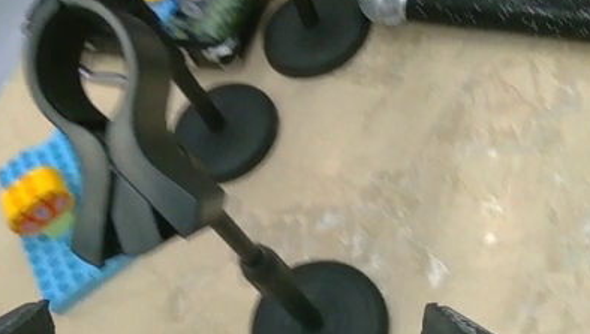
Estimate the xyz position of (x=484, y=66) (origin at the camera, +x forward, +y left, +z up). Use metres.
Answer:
(0.578, -0.166, 0.087)

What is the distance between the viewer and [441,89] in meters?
0.58

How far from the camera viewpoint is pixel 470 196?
1.703ft

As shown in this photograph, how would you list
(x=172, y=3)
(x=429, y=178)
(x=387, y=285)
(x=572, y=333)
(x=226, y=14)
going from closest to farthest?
(x=572, y=333), (x=387, y=285), (x=429, y=178), (x=226, y=14), (x=172, y=3)

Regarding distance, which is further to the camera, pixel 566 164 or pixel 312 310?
pixel 566 164

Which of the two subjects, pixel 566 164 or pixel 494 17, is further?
pixel 494 17

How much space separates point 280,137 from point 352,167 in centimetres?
8.1

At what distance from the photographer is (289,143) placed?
601mm

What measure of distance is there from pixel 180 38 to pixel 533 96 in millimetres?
345

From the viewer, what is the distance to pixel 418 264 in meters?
0.51

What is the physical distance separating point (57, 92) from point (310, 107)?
15.37 inches

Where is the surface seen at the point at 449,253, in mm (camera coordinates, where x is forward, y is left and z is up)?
(501, -120, -68)

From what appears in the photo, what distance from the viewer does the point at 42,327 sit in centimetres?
13.5

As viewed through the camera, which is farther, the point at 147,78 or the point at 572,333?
the point at 572,333

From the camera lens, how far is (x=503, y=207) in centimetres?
50.7

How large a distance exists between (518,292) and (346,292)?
4.98 inches

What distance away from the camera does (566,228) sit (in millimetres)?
484

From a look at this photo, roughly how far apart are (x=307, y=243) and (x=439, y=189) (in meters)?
0.12

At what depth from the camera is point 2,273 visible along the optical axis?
2.068ft

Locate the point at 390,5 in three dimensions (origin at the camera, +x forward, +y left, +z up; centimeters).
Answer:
(59.7, -8.5, 14.5)

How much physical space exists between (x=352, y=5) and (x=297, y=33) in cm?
6.0

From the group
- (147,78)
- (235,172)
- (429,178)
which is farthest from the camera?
(235,172)

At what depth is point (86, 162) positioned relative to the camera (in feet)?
0.76
